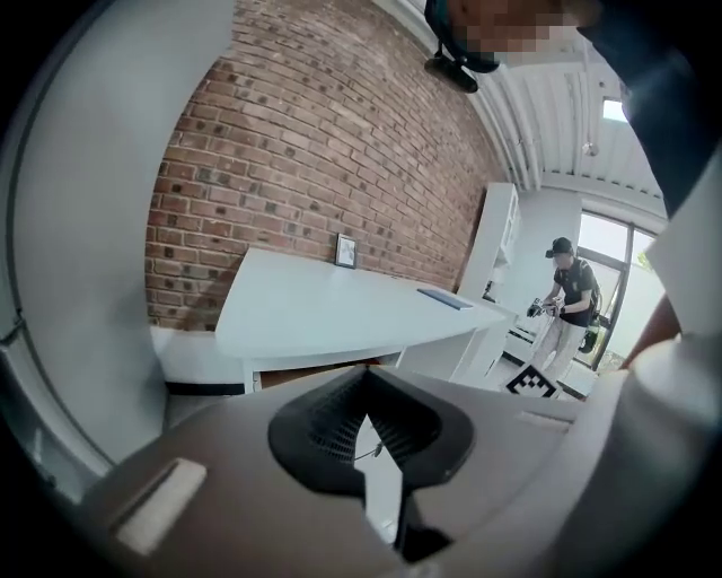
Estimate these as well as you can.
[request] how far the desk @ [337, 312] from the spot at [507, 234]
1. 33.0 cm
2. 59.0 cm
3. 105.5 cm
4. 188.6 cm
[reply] 4
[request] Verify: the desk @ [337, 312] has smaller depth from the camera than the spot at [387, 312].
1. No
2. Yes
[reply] 2
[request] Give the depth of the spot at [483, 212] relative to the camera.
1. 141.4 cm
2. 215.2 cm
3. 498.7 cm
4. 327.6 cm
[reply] 1
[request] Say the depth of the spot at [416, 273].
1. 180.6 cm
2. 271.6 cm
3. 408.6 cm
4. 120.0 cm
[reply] 4
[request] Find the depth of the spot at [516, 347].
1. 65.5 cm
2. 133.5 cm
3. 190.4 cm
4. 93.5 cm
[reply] 3
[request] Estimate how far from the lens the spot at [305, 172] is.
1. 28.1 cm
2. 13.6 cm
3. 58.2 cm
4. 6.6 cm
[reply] 3
